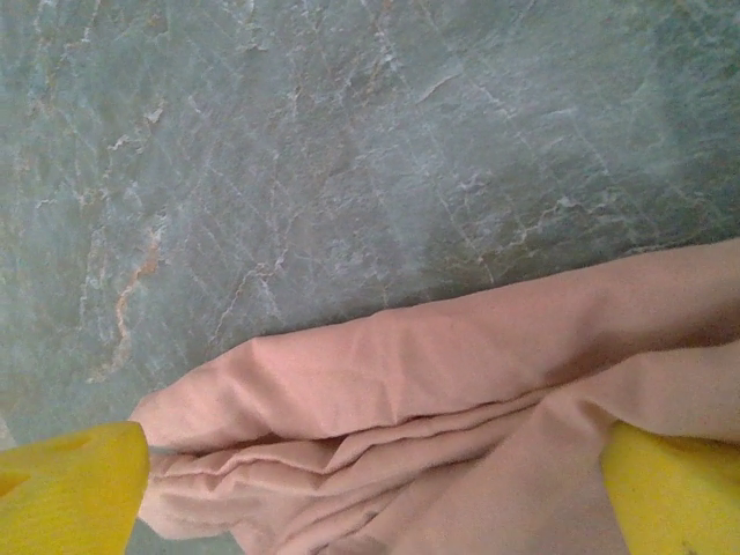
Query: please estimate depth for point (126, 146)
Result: 0.171 m
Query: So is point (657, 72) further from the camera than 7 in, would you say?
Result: no
